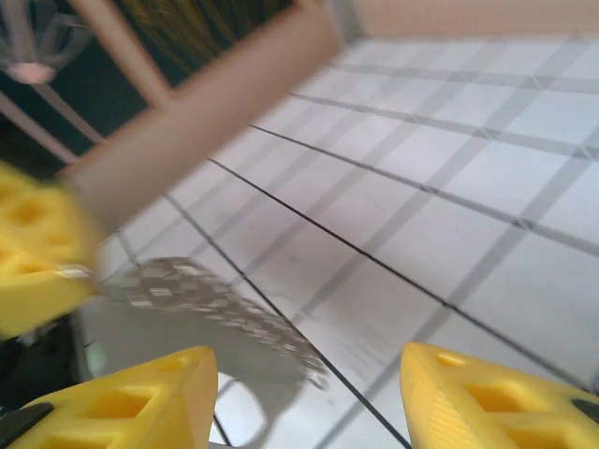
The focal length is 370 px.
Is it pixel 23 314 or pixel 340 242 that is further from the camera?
pixel 340 242

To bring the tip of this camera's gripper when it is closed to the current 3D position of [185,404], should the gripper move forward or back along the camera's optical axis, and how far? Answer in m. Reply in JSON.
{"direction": "back", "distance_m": 0.020}

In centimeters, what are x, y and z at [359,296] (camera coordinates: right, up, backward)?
(5.5, -6.2, -33.5)

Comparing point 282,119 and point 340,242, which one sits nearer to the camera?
point 340,242

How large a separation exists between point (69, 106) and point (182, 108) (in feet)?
0.595

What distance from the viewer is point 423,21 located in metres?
0.663

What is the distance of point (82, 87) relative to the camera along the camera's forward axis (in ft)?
1.926

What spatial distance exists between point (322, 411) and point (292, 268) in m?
0.152

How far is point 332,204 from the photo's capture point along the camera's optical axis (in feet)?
1.444

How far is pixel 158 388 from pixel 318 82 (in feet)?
2.311

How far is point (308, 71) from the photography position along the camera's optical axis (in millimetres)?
792

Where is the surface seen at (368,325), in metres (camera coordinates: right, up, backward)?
(0.058, -0.082, -0.312)

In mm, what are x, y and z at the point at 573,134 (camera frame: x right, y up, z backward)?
(269, 93, -360)

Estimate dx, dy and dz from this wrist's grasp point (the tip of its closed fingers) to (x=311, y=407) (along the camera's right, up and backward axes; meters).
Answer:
(0.007, -0.104, -0.191)

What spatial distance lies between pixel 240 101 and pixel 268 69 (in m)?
0.088

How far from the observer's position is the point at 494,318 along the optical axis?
0.272m

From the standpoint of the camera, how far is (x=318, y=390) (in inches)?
11.47

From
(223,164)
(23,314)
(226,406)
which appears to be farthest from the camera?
(223,164)

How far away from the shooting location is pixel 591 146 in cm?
34.1

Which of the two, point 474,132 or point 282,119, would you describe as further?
point 282,119

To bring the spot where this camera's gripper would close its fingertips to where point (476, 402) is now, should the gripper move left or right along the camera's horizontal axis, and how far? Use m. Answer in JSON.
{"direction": "right", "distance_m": 0.029}

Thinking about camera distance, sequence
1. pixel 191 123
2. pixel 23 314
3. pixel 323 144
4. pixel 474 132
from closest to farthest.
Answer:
pixel 23 314 < pixel 474 132 < pixel 323 144 < pixel 191 123

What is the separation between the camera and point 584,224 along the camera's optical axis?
0.293 metres

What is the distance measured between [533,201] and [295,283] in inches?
9.17

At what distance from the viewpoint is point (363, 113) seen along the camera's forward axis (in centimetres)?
55.3

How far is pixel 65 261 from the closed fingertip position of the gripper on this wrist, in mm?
88

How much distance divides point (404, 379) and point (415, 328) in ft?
0.716
